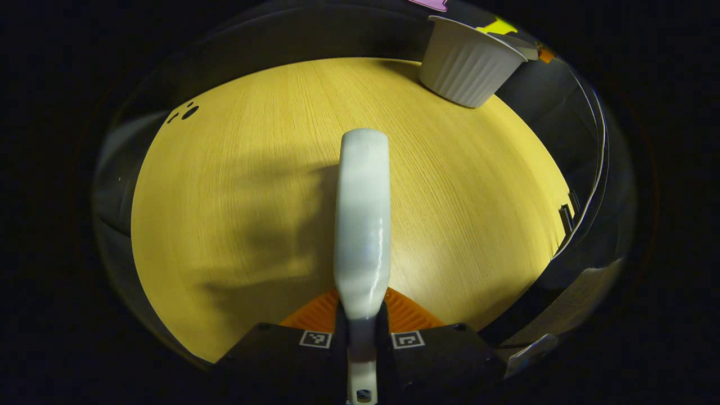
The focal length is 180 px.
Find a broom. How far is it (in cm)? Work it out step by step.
Location: (363, 214)
Edges: (334, 266), (390, 267)
Span in the image = sqrt((390 - 334)^2 + (267 - 266)^2) = 56 px
Actual span: about 3.3 cm
Depth = focal length * actual span / span in the image = 180 * 3.3 / 56 = 10.6 cm
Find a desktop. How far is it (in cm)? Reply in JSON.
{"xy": [450, 197], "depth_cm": 19.3}
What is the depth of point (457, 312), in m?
0.155
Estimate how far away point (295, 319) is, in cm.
8.0
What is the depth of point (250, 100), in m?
0.206
